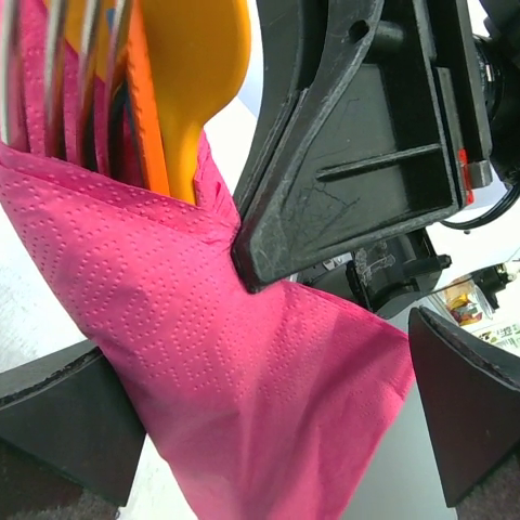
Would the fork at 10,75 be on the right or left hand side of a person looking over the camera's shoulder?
left
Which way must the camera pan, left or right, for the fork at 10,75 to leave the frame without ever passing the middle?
right
